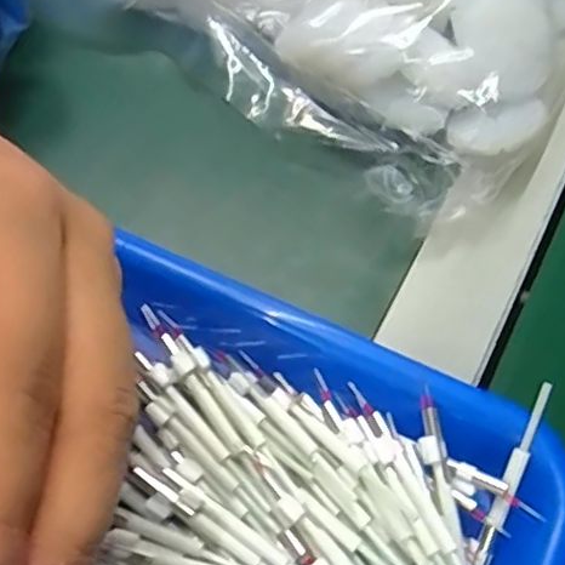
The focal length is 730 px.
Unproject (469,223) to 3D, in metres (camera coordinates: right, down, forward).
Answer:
(0.072, -0.022, 0.280)

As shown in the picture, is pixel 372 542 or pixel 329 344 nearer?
pixel 372 542

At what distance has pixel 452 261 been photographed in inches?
11.16

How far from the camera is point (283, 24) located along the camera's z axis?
0.295 metres

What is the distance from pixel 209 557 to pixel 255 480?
2.6 centimetres

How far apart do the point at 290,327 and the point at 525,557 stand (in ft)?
0.326

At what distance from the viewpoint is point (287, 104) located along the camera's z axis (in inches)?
11.82

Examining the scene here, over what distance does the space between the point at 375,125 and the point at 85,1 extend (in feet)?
0.455

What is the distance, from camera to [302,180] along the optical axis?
0.967ft

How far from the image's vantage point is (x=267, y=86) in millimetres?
300

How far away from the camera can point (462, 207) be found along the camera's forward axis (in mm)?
275

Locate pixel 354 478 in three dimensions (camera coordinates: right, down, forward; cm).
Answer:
(2.2, 5.9, 21.4)

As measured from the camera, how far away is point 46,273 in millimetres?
157

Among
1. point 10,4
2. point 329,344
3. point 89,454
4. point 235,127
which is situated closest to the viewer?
point 89,454

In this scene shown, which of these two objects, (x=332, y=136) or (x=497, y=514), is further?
(x=332, y=136)

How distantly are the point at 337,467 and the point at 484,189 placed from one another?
12.1 centimetres

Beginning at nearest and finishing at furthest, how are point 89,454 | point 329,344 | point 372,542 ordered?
point 89,454, point 372,542, point 329,344

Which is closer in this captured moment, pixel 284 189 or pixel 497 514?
pixel 497 514

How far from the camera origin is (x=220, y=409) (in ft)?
0.748

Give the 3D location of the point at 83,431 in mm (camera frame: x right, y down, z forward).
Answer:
(-41, 31, 149)

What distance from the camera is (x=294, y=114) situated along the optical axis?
0.302 metres

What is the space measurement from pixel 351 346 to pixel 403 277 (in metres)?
0.064

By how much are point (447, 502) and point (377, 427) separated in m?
0.031
